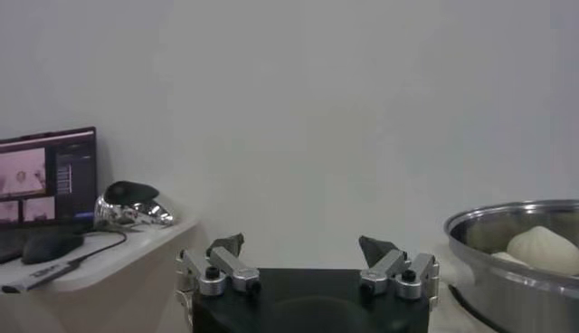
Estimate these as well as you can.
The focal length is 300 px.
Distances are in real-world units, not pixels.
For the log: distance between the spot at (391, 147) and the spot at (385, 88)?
0.136 m.
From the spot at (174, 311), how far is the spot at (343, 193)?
0.557 m.
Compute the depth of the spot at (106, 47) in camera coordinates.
0.817 m.
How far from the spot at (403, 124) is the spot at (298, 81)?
0.260 m.
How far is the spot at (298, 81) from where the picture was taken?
0.713 m.
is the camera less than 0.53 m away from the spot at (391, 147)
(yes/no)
No.
